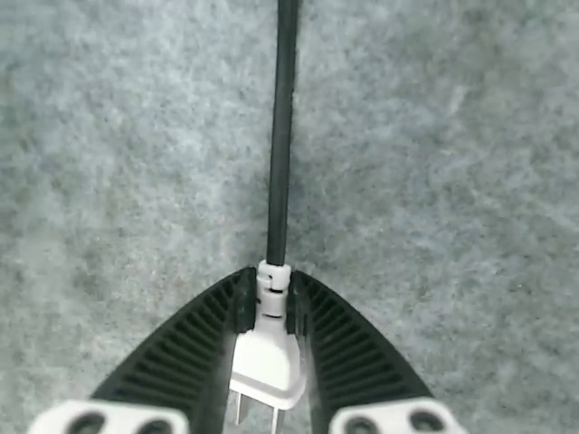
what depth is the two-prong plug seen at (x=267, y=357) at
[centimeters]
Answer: Around 12.6 centimeters
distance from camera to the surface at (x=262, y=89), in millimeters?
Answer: Around 118 millimeters
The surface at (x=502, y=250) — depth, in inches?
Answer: Around 5.0 inches
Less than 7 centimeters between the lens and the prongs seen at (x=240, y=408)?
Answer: Nope
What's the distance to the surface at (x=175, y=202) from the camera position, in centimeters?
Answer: Around 12.6 centimeters
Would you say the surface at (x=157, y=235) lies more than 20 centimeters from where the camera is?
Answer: Nope
